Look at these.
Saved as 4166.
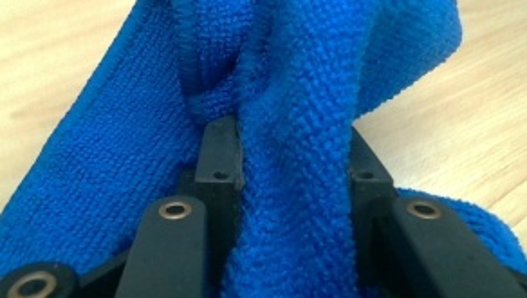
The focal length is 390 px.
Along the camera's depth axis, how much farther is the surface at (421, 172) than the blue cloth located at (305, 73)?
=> ~4.1 inches
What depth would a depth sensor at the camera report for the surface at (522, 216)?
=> ~7.1 inches
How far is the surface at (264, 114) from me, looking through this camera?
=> ~3.8 inches
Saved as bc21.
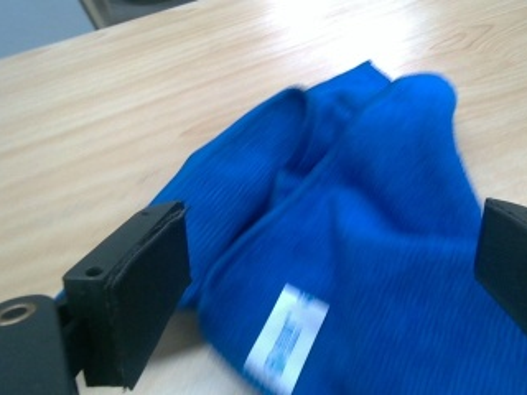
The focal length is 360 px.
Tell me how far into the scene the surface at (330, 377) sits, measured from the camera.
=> ~5.4 inches
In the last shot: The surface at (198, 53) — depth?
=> ~11.7 inches
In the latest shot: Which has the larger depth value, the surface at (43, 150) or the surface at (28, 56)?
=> the surface at (28, 56)
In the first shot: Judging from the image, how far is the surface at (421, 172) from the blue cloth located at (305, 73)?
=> ~4.9 inches
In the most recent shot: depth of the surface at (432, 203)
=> ~6.4 inches
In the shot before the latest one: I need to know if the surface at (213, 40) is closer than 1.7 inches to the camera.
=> no
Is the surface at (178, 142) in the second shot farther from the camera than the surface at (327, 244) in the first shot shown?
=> yes
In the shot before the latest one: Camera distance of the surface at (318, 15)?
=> ~3.4 inches
